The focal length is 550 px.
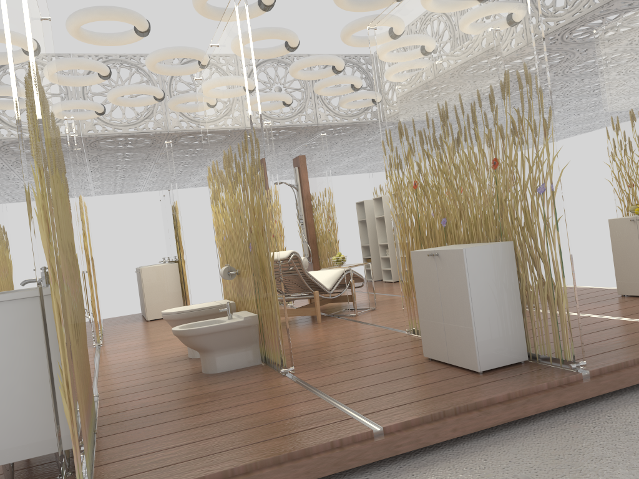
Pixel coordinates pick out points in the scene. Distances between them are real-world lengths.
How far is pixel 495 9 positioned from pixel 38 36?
242 cm

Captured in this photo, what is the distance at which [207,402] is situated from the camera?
3319mm

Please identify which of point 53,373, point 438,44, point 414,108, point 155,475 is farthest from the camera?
point 414,108

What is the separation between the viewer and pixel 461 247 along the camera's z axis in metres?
3.25

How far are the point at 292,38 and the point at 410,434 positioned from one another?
14.8 ft

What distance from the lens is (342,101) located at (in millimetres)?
8886

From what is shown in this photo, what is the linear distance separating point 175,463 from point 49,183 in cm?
128

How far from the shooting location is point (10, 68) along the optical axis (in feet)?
6.68

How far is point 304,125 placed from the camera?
9.29 meters

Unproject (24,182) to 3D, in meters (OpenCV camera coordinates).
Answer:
(-1.08, -0.21, 2.03)

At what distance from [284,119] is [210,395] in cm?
641

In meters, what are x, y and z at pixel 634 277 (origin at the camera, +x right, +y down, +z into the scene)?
(2.84, 0.35, 4.99)

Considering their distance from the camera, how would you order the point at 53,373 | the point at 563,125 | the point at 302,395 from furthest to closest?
1. the point at 563,125
2. the point at 302,395
3. the point at 53,373

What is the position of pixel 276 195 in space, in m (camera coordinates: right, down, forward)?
(-0.60, -0.61, 7.72)

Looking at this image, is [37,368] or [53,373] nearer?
[53,373]

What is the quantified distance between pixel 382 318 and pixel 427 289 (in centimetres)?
216

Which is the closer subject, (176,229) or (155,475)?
(155,475)

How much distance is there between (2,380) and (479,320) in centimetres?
240

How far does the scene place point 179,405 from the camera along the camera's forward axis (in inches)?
131

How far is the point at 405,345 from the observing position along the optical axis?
13.8 feet

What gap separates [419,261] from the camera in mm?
3609

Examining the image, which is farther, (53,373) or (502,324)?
(502,324)

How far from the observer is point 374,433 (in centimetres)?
250
